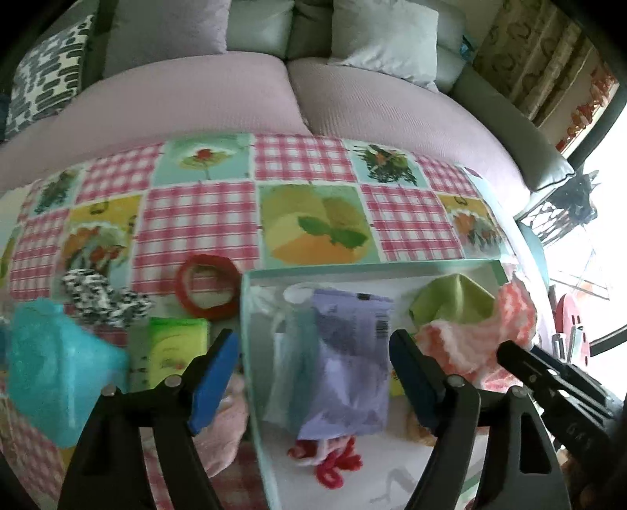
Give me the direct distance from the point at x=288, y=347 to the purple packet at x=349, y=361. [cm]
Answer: 4.2 cm
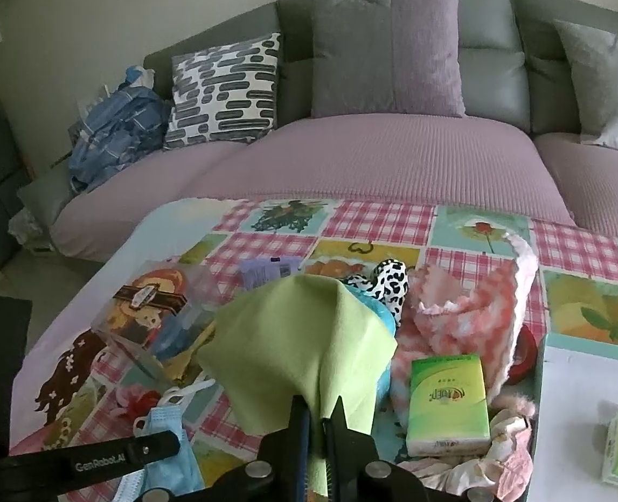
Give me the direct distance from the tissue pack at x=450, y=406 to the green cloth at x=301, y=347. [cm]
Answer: 9.8 cm
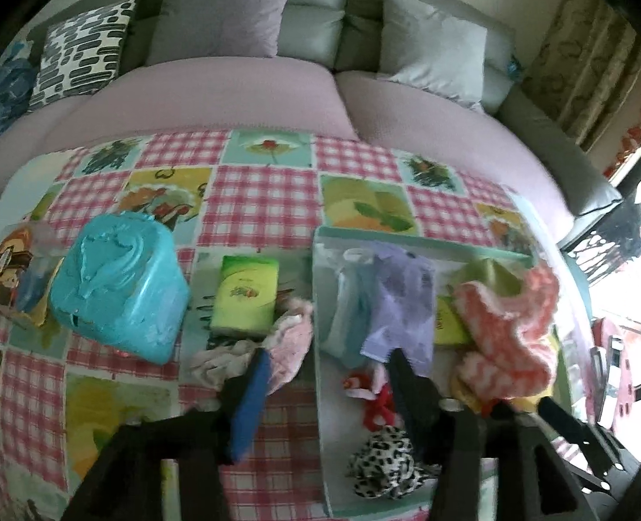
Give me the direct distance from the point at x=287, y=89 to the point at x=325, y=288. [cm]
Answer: 48.2 cm
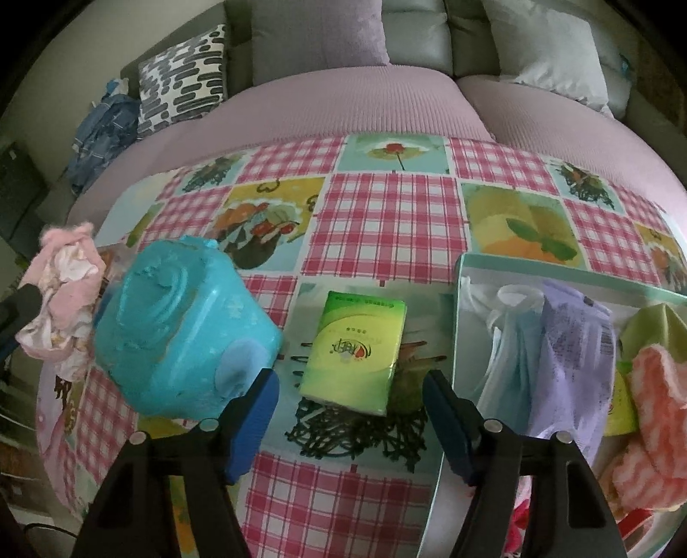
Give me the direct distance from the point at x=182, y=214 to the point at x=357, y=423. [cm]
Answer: 30.2 cm
